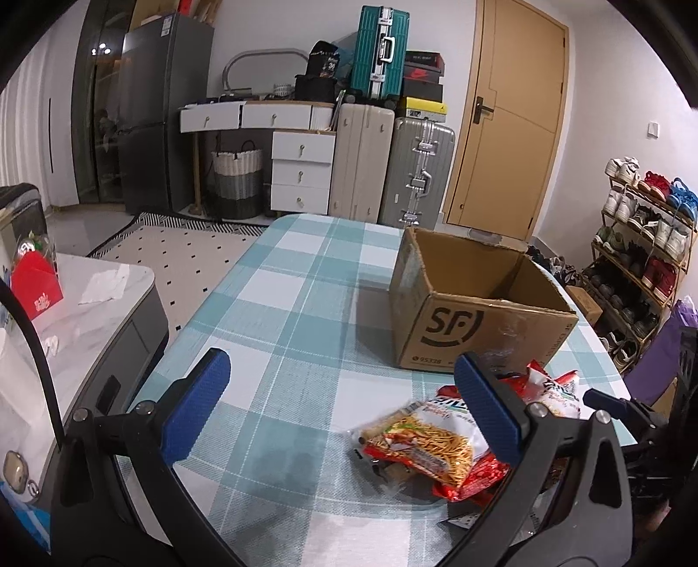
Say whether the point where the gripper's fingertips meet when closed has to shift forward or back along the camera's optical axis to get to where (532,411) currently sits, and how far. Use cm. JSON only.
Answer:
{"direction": "back", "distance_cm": 7.1}

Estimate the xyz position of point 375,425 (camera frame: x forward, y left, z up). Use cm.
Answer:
(23.9, -3.4, -15.2)

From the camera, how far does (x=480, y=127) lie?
1.85 m

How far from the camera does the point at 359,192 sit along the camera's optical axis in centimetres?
170.8

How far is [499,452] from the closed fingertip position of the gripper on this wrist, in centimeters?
8.9

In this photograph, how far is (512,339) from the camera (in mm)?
266

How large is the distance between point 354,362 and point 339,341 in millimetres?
38

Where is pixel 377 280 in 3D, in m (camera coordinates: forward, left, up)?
(0.484, -0.064, -0.010)

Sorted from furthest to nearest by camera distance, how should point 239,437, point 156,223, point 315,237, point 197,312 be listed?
point 156,223
point 315,237
point 197,312
point 239,437

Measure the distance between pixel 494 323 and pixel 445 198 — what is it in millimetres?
2240

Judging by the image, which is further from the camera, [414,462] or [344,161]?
[344,161]

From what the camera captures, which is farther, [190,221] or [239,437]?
[190,221]

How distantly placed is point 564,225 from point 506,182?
761 millimetres

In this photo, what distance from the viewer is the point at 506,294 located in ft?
1.40

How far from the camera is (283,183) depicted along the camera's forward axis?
68.75 inches

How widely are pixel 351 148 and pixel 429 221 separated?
709mm

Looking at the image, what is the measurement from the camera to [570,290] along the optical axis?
1.30m

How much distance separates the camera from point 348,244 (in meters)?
0.59

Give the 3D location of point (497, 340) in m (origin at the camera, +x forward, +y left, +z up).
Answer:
(0.271, -0.183, -0.078)

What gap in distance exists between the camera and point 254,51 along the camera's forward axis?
1591 mm

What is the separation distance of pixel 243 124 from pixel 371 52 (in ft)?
3.22

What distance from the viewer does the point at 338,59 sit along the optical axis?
1347 millimetres

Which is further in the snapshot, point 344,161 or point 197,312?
point 344,161

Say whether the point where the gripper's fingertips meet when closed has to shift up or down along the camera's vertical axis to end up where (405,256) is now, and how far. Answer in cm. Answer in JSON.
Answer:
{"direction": "up", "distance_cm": 6.0}

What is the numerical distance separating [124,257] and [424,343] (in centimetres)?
192.1

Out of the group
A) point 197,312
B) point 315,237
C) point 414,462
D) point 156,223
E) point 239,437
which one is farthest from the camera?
point 156,223

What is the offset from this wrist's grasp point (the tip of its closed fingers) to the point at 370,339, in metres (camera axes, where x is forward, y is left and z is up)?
(0.223, -0.038, -0.052)
